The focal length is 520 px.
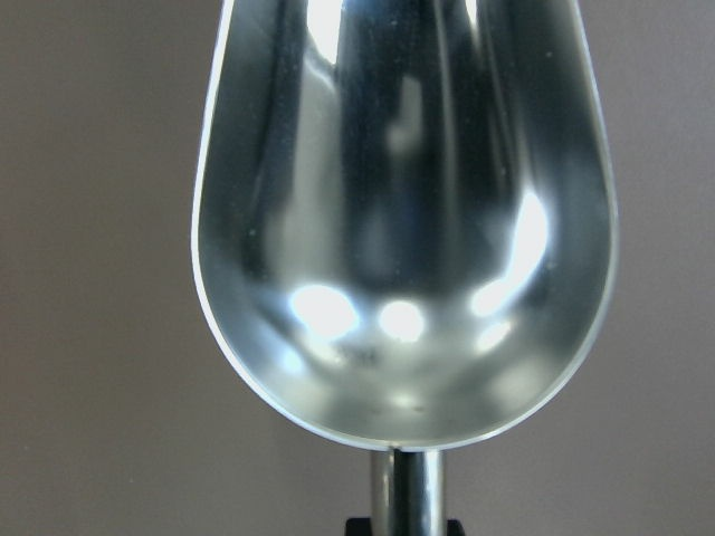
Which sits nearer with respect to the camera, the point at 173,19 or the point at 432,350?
the point at 432,350

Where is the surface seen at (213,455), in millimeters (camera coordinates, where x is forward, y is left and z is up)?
(269, 75, -98)

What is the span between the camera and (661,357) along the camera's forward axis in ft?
0.827

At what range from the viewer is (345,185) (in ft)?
0.372

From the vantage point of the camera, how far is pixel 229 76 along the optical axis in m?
0.106

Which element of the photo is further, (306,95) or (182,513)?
(182,513)

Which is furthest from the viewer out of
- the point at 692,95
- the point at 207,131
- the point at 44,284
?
the point at 44,284

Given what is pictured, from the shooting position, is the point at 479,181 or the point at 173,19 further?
the point at 173,19

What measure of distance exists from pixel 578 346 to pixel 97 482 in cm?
26.5

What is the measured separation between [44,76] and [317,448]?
0.740 ft

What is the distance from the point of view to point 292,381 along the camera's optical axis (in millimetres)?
106

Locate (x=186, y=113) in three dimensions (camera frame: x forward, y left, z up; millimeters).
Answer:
(245, 82, 73)

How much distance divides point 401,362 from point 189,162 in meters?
0.178

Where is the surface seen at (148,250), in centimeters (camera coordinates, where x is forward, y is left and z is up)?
(25.5, 10.4, 0.8)

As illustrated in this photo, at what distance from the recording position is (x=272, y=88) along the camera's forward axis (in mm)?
110

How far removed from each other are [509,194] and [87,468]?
0.267m

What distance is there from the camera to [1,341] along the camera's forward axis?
0.265m

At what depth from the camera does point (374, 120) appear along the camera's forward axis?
11.2 cm

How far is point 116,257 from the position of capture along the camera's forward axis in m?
0.256

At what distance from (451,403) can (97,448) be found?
0.779 feet

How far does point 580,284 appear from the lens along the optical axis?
0.383 feet

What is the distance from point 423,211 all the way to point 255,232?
0.037m

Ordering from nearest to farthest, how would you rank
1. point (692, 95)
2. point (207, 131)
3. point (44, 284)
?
1. point (207, 131)
2. point (692, 95)
3. point (44, 284)
